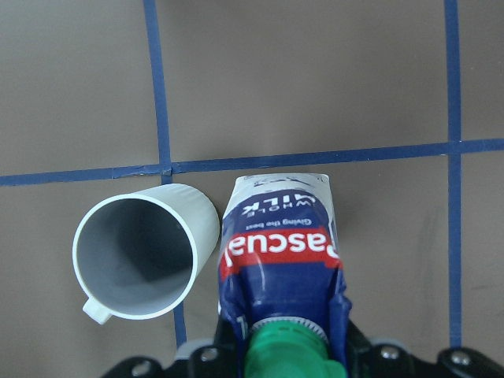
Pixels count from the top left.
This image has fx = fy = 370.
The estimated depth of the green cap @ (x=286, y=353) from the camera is 5 inches.
